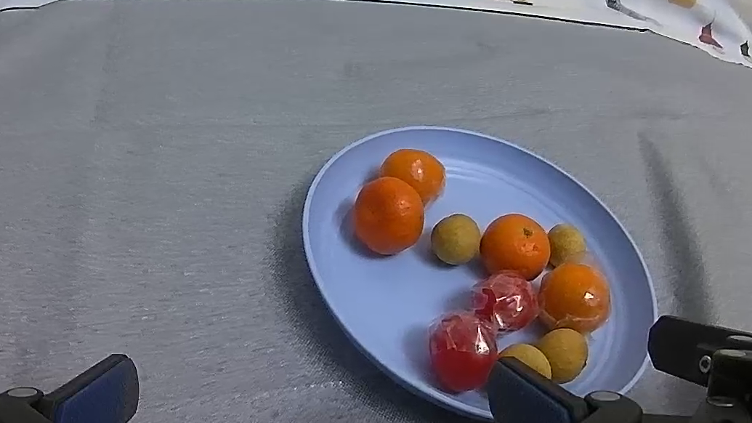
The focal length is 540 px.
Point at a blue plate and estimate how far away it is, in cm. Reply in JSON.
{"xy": [387, 301], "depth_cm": 26.1}
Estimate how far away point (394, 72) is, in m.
0.43
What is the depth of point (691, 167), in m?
0.41
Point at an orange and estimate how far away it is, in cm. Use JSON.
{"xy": [387, 208], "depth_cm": 26.6}
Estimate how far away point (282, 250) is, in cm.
27.6
